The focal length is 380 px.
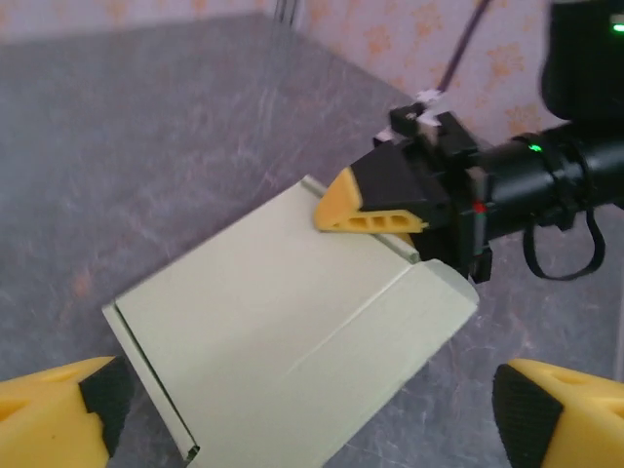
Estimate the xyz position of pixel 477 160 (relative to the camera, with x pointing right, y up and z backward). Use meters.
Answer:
(0.093, 0.041, -0.208)

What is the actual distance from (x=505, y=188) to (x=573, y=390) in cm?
16.9

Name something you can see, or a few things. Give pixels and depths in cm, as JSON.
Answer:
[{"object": "paper box", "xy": [283, 331], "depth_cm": 19.2}]

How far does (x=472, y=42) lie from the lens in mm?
578

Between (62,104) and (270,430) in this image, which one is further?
(62,104)

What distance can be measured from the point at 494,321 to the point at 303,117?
323mm

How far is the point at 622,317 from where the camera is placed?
1.284 feet

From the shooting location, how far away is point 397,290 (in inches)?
7.93

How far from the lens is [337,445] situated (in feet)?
0.510

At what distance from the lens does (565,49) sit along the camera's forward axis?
7.63 inches

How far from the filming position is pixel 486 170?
0.200 metres

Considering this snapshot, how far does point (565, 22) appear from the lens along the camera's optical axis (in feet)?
0.620

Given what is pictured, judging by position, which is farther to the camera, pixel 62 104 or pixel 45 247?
pixel 62 104

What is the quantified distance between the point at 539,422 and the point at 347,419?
10.3 centimetres

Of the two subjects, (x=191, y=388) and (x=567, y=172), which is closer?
(x=191, y=388)

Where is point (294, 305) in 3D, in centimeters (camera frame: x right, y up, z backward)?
(-0.6, -3.7, -20.2)

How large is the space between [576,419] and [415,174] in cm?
17.1

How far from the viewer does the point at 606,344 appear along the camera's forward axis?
357 millimetres
